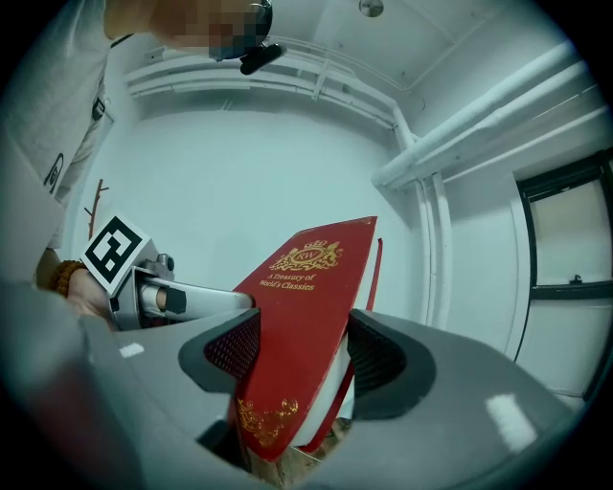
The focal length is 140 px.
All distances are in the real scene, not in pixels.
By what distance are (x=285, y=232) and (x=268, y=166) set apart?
1.872 feet

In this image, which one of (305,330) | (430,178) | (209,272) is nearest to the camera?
(305,330)

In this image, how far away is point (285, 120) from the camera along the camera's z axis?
3.830ft

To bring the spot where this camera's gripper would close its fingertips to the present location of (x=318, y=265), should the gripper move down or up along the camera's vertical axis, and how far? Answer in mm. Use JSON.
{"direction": "up", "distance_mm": 32}

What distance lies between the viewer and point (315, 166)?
1.197m

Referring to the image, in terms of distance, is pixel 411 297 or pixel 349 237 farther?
pixel 411 297

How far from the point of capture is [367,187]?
1.335m

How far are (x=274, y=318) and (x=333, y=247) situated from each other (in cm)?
8.4

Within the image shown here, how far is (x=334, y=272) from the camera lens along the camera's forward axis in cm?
11.7

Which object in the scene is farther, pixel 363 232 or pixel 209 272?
pixel 209 272

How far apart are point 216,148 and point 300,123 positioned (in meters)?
0.830

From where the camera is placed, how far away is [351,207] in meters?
1.253

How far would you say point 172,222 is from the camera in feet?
2.758

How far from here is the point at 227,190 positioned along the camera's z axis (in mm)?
977

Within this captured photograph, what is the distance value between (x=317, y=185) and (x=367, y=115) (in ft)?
3.227

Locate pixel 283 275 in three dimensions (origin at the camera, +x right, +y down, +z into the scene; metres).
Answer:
(-0.023, 0.032, 0.135)

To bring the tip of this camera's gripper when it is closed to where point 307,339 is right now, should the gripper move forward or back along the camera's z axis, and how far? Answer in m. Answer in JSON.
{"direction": "back", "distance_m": 0.026}

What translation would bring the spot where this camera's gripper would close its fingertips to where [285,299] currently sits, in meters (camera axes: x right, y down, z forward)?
(-0.010, -0.006, 0.006)

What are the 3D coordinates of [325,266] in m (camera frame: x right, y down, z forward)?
(0.016, 0.022, 0.125)

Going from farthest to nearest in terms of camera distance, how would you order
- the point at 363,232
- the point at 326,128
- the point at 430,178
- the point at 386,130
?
the point at 386,130 → the point at 326,128 → the point at 430,178 → the point at 363,232

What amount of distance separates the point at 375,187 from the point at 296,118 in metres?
1.090

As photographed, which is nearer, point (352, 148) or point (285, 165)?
point (285, 165)

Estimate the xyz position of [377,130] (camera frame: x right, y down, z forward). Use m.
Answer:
(0.941, -1.477, 1.513)

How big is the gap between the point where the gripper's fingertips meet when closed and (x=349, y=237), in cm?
8.5

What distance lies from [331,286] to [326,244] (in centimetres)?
5.2

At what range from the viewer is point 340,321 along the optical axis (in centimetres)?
8.3

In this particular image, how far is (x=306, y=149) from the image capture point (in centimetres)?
119.1
